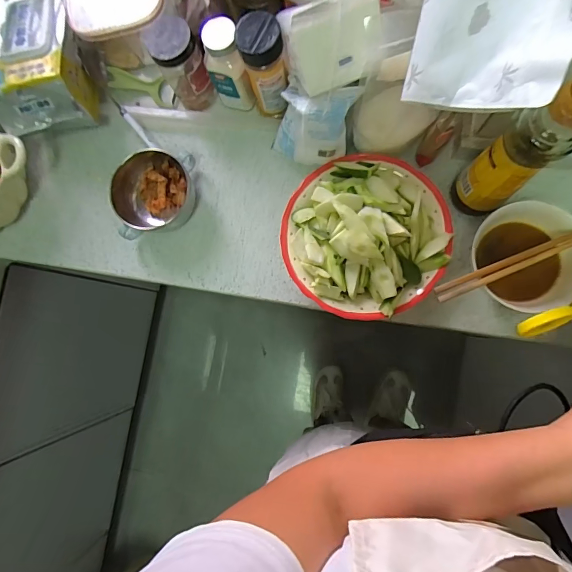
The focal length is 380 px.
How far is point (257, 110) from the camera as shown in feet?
1.813

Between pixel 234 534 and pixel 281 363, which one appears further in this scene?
pixel 281 363

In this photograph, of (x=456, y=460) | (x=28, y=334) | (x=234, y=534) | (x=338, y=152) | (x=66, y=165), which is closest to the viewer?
(x=234, y=534)

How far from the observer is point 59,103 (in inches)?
19.77

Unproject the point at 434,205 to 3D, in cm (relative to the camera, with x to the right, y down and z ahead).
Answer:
(18.4, -10.0, 47.2)

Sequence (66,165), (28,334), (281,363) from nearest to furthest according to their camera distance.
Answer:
(66,165) → (28,334) → (281,363)

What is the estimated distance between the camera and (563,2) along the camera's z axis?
251 mm

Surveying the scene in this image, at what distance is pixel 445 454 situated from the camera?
11.58 inches

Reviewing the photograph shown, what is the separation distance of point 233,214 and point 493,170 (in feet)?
1.074

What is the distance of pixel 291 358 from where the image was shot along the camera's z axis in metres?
1.322

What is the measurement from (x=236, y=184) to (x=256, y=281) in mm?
144

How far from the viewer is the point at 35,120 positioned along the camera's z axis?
51.2 cm

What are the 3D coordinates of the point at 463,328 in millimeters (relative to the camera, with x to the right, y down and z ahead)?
(232, 56, 496)

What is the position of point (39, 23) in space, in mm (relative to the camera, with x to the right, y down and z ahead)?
(-327, -350, 504)

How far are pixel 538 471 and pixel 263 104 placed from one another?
0.506 meters

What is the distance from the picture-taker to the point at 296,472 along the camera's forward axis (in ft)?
0.981

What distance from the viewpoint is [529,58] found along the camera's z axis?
0.262 meters

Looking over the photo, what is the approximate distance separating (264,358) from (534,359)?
2.650ft

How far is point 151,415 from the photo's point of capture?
1345 mm

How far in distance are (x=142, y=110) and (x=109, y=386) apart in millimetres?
834

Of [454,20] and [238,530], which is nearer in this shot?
[238,530]

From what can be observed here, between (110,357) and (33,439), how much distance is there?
31.2 cm
